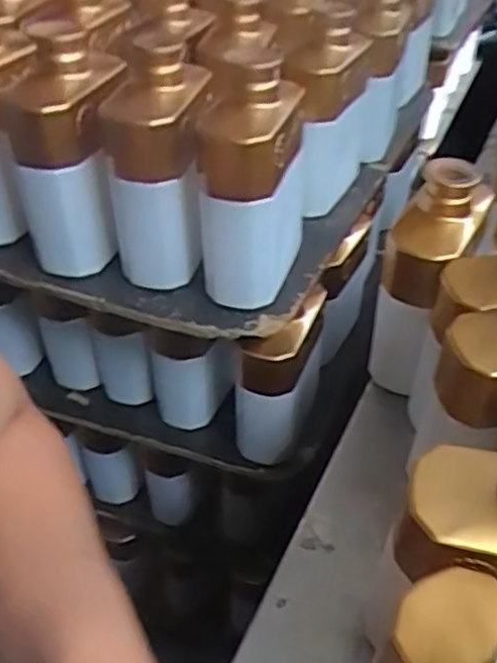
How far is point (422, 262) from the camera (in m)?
0.46
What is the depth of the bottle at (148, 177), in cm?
48.7
